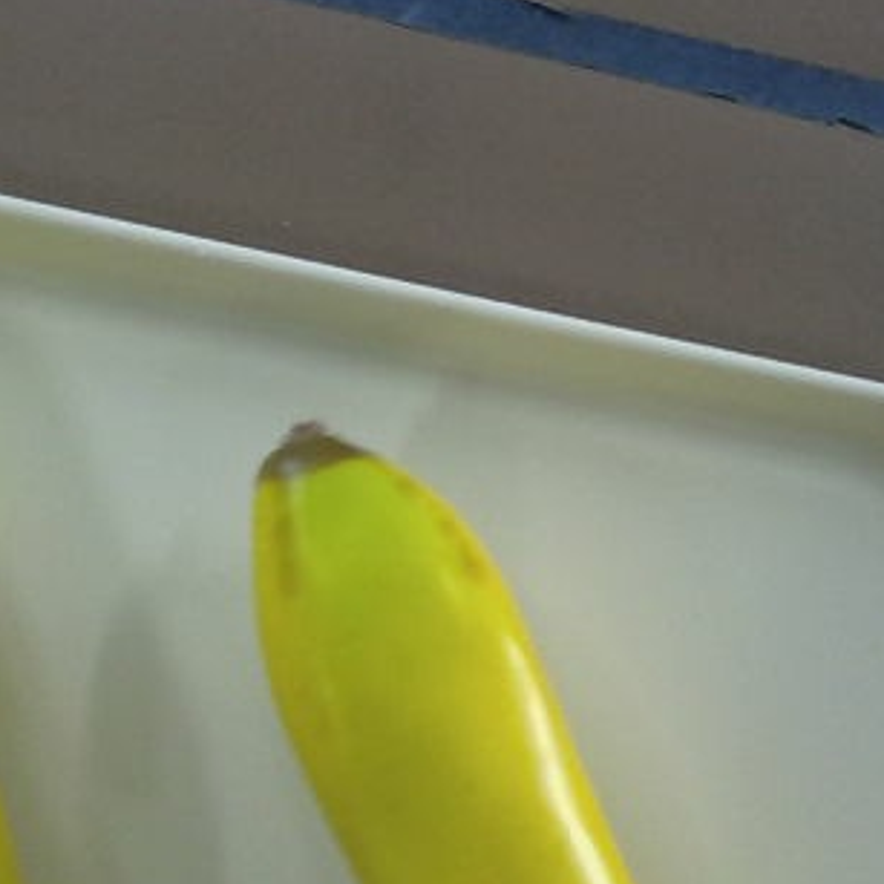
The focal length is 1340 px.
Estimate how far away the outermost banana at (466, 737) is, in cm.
17.6
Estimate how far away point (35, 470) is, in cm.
20.9
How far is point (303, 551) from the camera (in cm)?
17.8
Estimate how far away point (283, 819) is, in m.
0.203
